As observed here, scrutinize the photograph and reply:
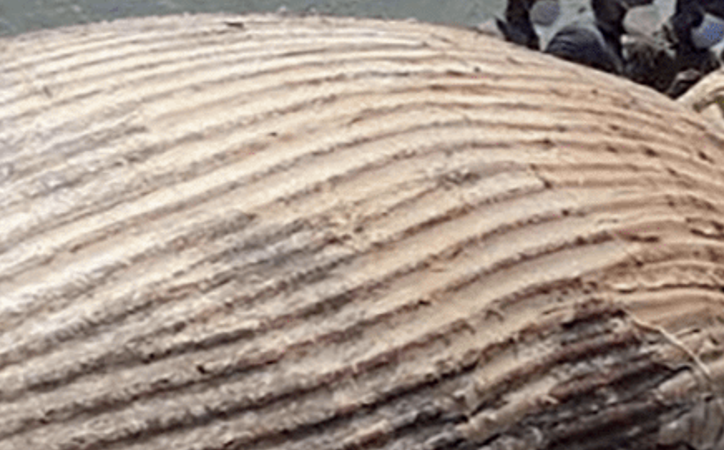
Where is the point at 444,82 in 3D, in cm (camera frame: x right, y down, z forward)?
(18, -31, 441)

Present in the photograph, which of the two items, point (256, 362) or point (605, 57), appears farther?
point (605, 57)

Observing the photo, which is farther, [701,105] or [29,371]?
[701,105]

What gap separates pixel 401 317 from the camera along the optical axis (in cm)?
367

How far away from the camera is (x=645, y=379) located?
4074mm

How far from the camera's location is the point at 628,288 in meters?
4.17

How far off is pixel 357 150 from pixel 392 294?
40cm

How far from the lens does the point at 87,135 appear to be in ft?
12.3

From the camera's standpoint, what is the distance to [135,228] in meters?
3.54

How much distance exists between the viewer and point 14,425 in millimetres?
3179

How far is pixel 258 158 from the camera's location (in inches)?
151

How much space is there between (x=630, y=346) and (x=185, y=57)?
41.9 inches

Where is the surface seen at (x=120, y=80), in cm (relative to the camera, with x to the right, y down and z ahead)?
(-46, -28, 399)

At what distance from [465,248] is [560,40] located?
4.35m

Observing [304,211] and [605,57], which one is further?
[605,57]

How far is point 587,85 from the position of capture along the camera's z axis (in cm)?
485

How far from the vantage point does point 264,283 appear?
11.7 ft

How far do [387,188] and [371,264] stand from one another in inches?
9.8

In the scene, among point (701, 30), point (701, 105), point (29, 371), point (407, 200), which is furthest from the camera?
point (701, 30)

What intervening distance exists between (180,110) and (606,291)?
0.93 metres

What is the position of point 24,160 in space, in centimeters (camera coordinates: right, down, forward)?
(-60, -11, 367)

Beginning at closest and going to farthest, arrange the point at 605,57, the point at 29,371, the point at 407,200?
the point at 29,371 → the point at 407,200 → the point at 605,57

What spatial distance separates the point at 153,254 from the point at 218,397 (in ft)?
0.95
